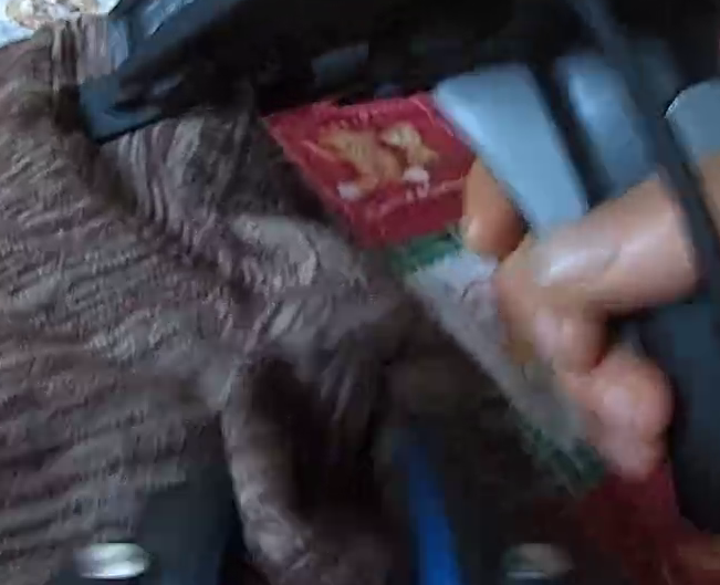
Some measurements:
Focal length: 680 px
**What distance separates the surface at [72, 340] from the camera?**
14.5 centimetres

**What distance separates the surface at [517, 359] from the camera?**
19.6 centimetres

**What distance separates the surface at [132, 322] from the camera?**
15.2 centimetres

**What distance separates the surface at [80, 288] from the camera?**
15.5 centimetres

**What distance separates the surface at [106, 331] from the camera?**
14.9 centimetres

